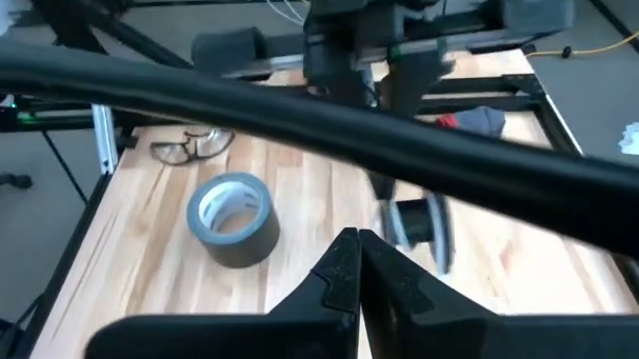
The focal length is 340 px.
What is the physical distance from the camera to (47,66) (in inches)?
2.47

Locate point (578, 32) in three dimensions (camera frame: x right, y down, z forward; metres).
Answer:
(1.626, -0.925, 2.089)

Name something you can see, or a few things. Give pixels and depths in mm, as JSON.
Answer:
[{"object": "spool", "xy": [420, 225], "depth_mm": 199}]

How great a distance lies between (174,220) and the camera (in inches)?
19.81

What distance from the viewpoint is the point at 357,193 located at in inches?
20.15

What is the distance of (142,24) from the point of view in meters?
2.329

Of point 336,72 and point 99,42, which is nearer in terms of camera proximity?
point 336,72

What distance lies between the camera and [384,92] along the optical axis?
7.16 inches

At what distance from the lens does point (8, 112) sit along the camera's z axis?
0.635 meters

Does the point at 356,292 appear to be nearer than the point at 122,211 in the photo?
Yes

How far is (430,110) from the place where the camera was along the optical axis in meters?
0.590

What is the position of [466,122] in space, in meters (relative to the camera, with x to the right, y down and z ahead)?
(0.228, -0.088, 0.520)

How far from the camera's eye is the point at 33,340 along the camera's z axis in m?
0.411

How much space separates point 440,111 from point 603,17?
2481mm

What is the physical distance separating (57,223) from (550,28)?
5.719 feet

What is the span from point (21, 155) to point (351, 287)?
7.040 feet

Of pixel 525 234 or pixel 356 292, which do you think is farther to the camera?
pixel 525 234

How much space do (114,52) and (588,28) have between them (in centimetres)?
267.8
